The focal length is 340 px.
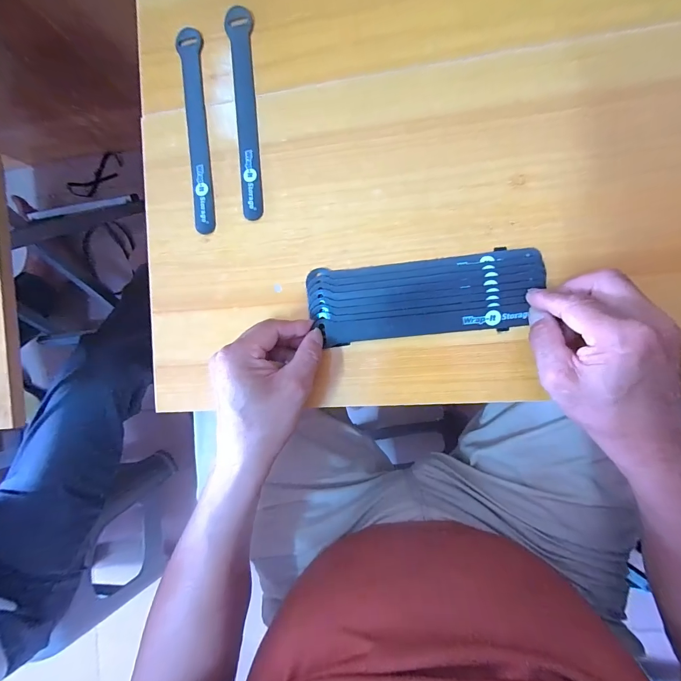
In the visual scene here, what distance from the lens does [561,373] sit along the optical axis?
238 mm

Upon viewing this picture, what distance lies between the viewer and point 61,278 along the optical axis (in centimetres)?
87.5

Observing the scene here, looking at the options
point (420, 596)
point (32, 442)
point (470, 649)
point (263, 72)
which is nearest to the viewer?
point (470, 649)

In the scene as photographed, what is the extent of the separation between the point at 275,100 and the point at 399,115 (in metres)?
0.120

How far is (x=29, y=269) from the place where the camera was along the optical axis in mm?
797

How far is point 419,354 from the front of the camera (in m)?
0.295

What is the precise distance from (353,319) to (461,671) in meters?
0.255

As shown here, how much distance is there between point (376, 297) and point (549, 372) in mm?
147

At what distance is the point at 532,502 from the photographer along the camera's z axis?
1.130 feet

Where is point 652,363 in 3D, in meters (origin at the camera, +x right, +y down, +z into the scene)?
(0.192, 0.014, 0.208)

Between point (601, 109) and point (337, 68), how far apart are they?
228 millimetres

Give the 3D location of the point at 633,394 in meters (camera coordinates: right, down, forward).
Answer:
(0.181, 0.033, 0.208)

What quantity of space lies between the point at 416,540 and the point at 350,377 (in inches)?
6.13

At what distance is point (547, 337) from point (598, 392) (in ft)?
0.170

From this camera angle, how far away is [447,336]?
0.966ft

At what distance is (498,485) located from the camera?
1.206 feet

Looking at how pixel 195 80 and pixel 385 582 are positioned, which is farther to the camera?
pixel 195 80

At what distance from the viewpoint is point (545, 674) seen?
0.698ft

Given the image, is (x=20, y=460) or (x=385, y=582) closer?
(x=385, y=582)

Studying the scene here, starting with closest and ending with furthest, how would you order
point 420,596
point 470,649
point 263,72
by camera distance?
point 470,649
point 420,596
point 263,72

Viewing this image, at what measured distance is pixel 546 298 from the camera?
0.838ft

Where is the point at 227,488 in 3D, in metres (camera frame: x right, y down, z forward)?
(-0.085, 0.112, 0.254)

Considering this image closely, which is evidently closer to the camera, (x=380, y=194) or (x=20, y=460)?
(x=380, y=194)
